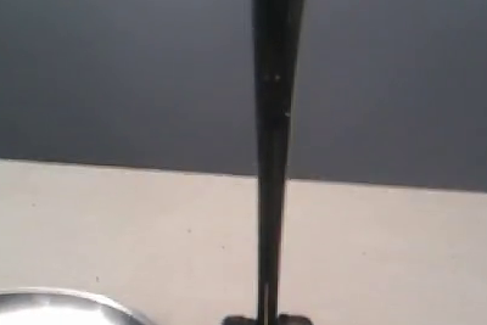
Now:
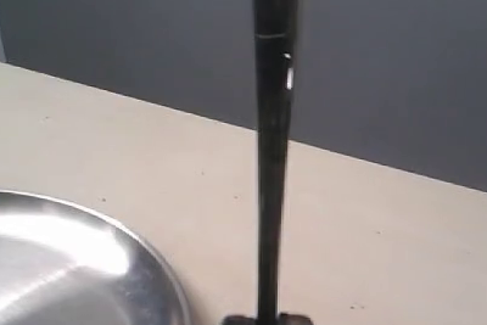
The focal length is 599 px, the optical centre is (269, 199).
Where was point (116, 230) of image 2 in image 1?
[105, 308]
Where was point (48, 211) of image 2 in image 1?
[41, 302]
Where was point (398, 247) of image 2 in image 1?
[388, 266]
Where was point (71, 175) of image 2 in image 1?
[63, 260]
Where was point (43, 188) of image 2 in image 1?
[38, 278]
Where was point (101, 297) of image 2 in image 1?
out of view
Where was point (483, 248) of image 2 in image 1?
[471, 250]
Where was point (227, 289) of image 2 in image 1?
out of view
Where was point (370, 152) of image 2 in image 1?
[359, 163]
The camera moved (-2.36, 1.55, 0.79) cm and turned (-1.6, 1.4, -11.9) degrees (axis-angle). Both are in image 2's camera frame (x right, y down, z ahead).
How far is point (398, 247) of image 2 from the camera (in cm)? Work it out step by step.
Same point in image 1: (388, 266)
Lens distortion: small
Without the rotation = (388, 266) rotated by (1.6, -1.4, 11.9) degrees = (358, 270)
Disparity in x = 358 - 398 = -40 px
Pixels from centre = 358 - 269 = 89 px
Depth = (focal length * move right - pixels from centre * move ahead) / disparity = (599 * (-2.36) - 89 * 0.79) / (-40) = (-1413.64 - 70.31) / (-40) = -1483.95 / (-40) = 37.1 cm
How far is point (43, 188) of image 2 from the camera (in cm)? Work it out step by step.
Same point in image 1: (38, 278)
Lens distortion: small
Without the rotation = (38, 278) rotated by (1.6, -1.4, 11.9) degrees = (12, 211)
Disparity in x = 12 - 43 = -31 px
Pixels from centre = 12 - 269 = -257 px
Depth = (focal length * move right - pixels from centre * move ahead) / disparity = (599 * (-2.36) - (-257) * 0.79) / (-31) = (-1413.64 - (-203.03)) / (-31) = -1210.61 / (-31) = 39.1 cm
